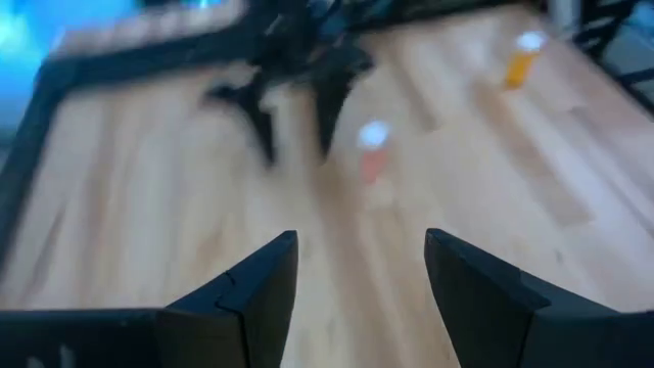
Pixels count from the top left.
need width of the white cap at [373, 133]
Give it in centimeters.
roughly 2.7 centimetres
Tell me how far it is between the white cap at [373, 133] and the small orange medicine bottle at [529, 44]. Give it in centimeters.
roughly 22.8 centimetres
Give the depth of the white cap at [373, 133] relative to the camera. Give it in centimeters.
roughly 31.4 centimetres
